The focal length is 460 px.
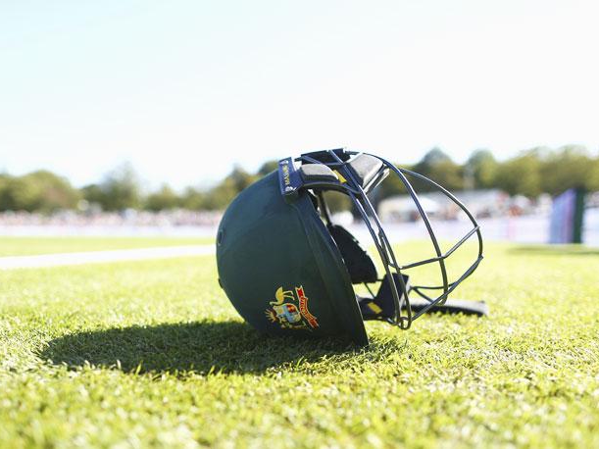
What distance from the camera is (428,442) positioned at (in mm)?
1715

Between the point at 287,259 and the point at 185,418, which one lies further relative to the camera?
the point at 287,259

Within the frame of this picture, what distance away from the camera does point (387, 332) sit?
11.5 feet

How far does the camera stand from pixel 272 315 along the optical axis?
2930mm

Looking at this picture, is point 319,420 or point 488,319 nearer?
point 319,420

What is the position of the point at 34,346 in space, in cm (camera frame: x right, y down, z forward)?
(-171, 79, 293)

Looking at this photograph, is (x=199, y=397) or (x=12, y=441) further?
(x=199, y=397)

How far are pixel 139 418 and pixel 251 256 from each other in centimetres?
119

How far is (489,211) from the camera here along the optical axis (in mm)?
58110

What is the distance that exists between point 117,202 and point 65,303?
75.7m

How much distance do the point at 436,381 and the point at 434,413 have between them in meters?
0.44

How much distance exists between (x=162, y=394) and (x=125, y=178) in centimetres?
7908

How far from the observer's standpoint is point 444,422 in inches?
75.5

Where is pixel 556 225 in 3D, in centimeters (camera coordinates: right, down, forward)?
(1110, 7, 2013)

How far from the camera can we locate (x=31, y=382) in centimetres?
224

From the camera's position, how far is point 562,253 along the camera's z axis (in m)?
13.1

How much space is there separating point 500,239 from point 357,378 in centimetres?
2599

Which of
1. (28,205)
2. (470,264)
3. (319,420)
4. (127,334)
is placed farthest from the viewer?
(28,205)

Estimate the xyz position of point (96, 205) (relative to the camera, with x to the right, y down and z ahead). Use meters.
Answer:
(-34.77, -3.26, 77.72)

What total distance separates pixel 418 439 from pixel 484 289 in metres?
4.76

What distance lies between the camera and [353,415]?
6.53 feet

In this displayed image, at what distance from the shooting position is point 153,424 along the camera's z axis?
5.93 ft

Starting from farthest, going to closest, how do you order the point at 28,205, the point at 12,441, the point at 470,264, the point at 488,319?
the point at 28,205, the point at 470,264, the point at 488,319, the point at 12,441
